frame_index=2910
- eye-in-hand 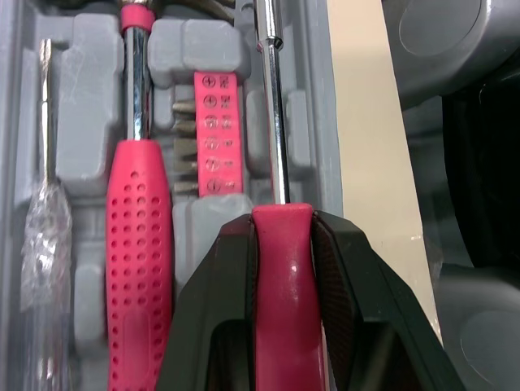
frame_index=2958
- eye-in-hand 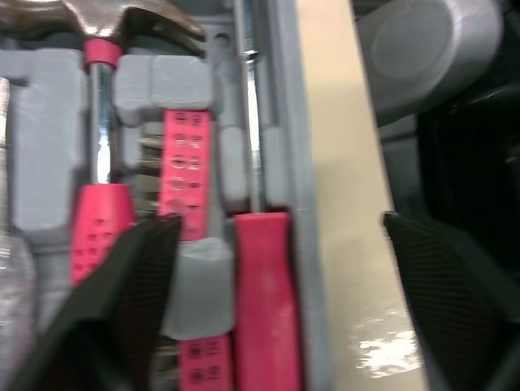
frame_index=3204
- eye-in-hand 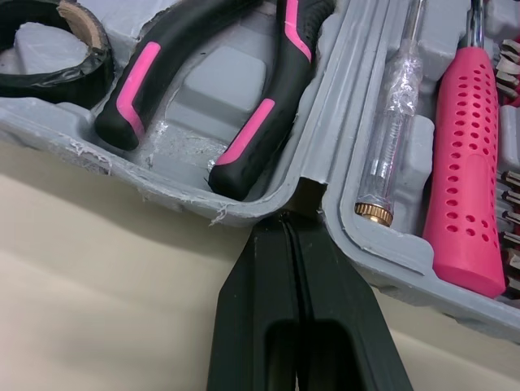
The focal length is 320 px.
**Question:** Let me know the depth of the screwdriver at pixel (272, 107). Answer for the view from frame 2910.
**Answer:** 11.3 centimeters.

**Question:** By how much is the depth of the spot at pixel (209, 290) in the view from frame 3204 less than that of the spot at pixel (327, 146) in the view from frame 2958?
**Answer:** 4.7 centimeters.

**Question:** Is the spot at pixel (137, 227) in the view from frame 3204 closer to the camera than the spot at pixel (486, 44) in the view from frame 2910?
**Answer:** Yes.

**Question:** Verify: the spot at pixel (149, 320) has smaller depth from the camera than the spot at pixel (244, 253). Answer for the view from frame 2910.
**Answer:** No.

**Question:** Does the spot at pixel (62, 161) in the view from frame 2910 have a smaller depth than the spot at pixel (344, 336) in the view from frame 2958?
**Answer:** Yes.

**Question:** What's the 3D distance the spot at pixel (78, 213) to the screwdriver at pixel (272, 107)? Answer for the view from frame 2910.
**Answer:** 7.9 centimeters.

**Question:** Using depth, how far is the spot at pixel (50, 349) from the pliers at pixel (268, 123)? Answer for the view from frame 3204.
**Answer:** 8.6 centimeters.

